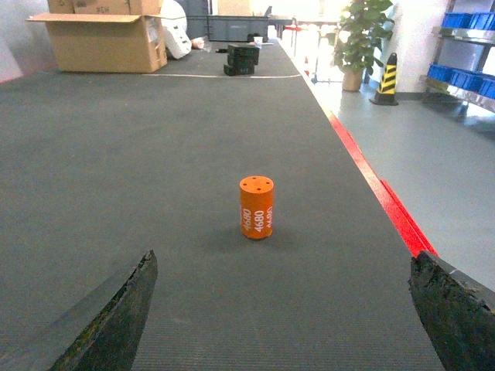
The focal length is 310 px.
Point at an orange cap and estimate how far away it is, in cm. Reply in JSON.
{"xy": [257, 187], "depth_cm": 40.5}
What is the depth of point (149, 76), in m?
1.419
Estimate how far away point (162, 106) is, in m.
1.013
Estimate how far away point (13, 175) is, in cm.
59.2
